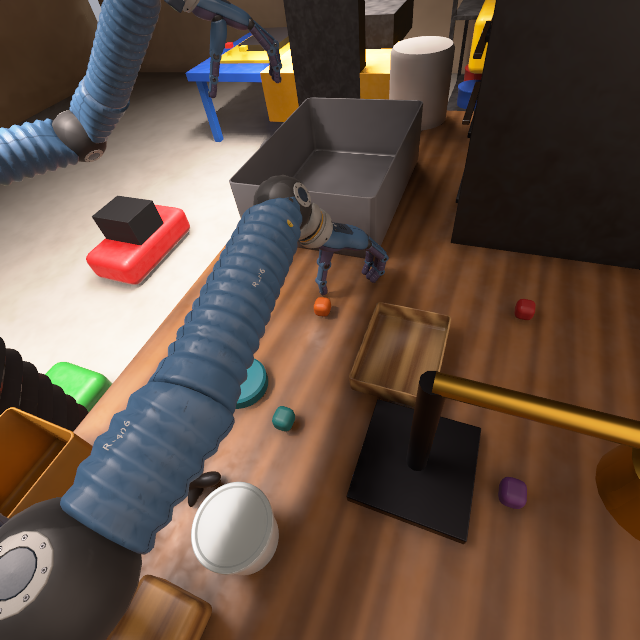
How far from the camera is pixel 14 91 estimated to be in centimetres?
423.7

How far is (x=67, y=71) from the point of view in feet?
15.45

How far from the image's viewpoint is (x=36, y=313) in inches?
85.73

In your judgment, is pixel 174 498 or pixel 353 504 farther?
pixel 353 504

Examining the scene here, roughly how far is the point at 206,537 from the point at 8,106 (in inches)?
224.01

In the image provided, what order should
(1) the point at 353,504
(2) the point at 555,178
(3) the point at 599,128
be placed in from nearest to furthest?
(1) the point at 353,504, (3) the point at 599,128, (2) the point at 555,178

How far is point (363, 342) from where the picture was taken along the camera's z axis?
2.059ft

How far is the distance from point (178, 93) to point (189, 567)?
5.12 m

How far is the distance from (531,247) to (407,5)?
2128 millimetres

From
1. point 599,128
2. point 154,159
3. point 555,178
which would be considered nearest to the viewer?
point 599,128

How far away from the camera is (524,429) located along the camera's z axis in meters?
0.54

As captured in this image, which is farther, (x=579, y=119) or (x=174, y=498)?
(x=579, y=119)

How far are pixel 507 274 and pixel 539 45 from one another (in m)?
0.37

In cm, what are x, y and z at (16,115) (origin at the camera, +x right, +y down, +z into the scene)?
(-345.0, -232.5, 430.3)

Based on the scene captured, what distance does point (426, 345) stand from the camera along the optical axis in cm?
64.7

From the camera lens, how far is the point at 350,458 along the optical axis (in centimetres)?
54.0

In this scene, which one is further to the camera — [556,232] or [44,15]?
[44,15]

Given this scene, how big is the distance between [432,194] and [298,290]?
443 millimetres

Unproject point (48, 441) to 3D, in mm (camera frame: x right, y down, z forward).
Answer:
(-427, 191, 595)

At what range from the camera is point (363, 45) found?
5.952 ft

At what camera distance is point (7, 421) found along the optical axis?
0.53 meters

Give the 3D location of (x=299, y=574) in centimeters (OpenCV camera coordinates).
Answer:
(-2.5, 30.7, 45.6)

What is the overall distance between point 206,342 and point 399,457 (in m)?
0.31
